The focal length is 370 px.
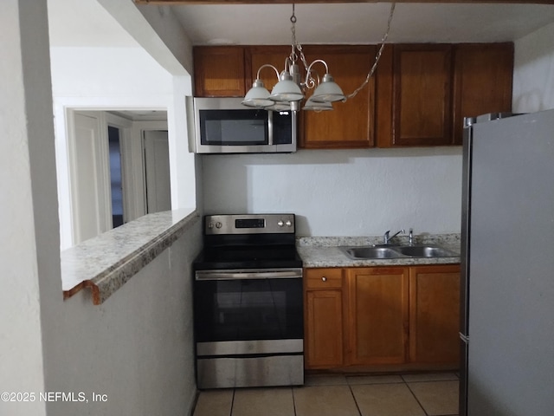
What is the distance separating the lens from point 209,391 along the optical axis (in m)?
2.38

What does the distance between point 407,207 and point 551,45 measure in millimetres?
1340

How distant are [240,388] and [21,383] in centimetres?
188

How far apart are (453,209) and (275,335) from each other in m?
1.68

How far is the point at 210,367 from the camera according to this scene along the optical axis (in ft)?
7.71

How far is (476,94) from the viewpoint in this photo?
256 cm

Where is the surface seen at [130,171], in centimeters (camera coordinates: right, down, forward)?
(-154, -39, 393)

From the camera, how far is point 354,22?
218 cm

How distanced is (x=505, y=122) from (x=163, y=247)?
135 centimetres

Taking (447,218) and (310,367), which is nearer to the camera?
(310,367)

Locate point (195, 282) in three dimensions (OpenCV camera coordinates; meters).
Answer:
(-0.50, 0.46, 2.30)

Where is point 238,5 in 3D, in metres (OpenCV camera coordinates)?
(-0.20, -1.03, 1.91)

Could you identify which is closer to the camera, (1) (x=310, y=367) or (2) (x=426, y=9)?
(2) (x=426, y=9)

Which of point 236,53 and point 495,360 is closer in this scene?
point 495,360

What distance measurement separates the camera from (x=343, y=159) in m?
2.85

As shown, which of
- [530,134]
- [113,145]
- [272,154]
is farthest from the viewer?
[113,145]

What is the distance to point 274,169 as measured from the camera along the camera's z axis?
9.34 ft

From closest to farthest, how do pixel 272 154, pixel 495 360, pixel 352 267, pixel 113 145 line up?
pixel 495 360 → pixel 352 267 → pixel 272 154 → pixel 113 145

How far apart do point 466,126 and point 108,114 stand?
3.00m

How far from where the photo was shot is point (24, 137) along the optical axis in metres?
0.69

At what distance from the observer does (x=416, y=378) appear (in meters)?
2.50

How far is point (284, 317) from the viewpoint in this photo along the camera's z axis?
2342 mm

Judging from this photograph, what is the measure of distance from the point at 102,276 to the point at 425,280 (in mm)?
2050
